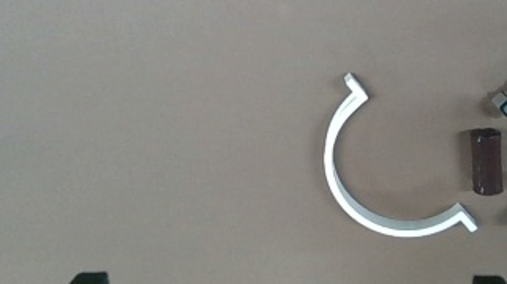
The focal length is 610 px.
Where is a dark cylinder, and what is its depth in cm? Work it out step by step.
Position in the image: (487, 139)
Edge pixels: (485, 128), (488, 194)
Size in the image = sqrt((488 - 485)**2 + (194 - 128)**2) = 66 px
Actual size ~ 6.5 cm
Depth = focal length * actual size / size in the image = 610 * 6.5 / 66 = 60.1 cm
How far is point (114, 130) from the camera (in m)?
0.62
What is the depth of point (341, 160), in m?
0.62
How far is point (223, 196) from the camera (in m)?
0.63
